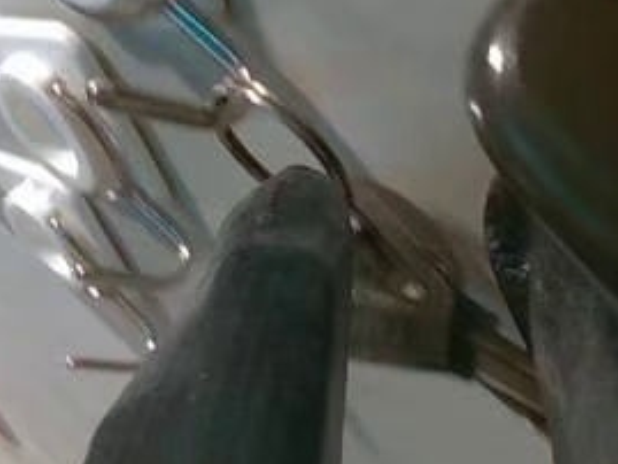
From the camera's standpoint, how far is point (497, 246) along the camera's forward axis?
0.100 metres

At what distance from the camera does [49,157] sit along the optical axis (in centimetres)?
18.8

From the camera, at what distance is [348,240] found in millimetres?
93

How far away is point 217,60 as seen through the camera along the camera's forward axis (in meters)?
0.129

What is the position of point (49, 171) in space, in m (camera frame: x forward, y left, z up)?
(0.203, 0.055, 0.013)

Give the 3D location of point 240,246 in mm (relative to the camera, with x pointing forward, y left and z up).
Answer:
(86, 6, -1)

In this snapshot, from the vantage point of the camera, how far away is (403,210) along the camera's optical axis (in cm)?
12.4

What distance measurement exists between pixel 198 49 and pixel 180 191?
45 mm

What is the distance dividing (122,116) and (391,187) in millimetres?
62

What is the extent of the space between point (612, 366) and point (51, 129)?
0.134 metres

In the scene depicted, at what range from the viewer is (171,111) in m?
0.146

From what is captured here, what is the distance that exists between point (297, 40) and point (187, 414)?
0.063 m

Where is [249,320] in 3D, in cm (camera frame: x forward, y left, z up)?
(7.1, 0.4, -0.7)

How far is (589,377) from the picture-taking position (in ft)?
0.237

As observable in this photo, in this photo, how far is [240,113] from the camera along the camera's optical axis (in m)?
0.134

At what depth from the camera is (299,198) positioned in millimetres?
98

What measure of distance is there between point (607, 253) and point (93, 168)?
0.411 ft
